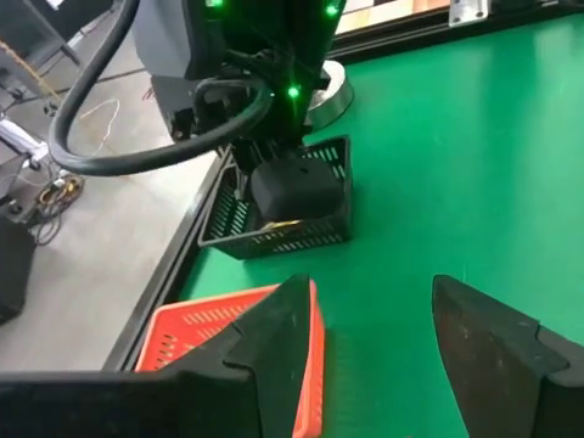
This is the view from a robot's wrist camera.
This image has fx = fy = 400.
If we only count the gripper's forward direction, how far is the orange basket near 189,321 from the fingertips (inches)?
7.9

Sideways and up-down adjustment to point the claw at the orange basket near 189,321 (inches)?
5.6 to the left / 5.8 down

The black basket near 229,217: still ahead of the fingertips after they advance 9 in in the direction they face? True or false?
True.

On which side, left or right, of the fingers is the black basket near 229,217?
left

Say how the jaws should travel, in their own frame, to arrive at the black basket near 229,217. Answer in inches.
5.1 to the left / 3.4 down / 12.3 forward

